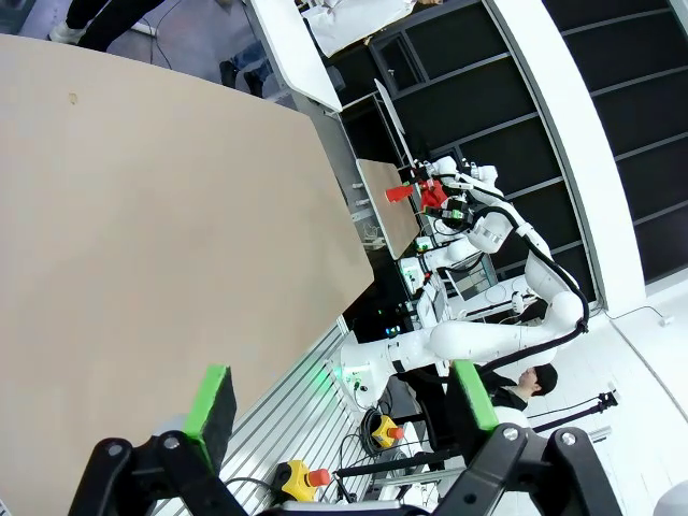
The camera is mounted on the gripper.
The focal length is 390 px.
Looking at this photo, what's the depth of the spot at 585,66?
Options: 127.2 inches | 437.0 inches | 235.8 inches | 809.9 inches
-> 127.2 inches
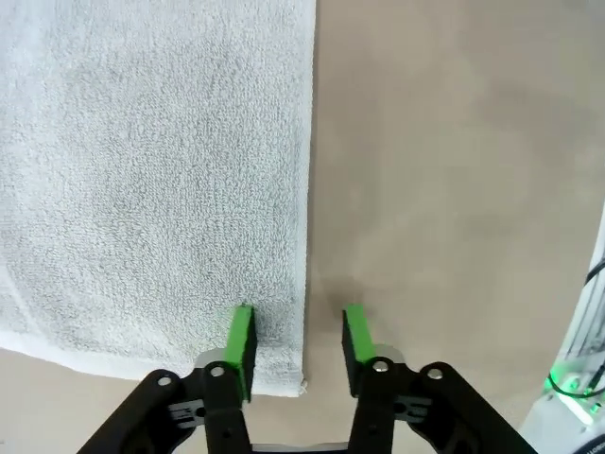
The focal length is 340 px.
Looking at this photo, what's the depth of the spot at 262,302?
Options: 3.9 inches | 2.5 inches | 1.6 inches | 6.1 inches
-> 6.1 inches
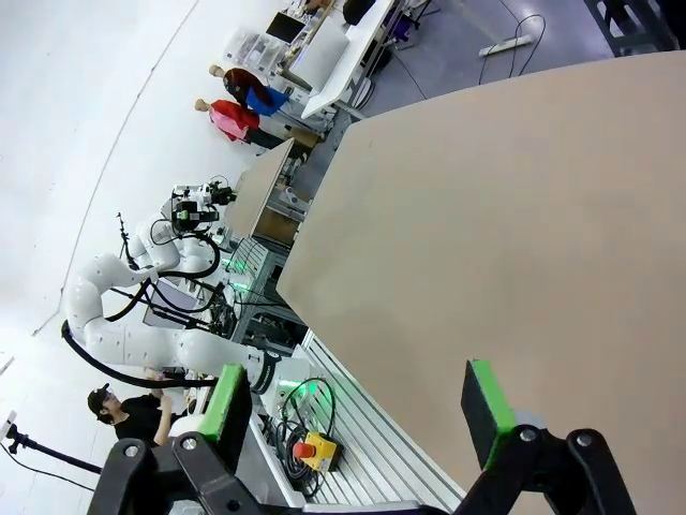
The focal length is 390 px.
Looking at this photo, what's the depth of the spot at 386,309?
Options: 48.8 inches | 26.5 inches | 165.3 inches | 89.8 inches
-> 26.5 inches
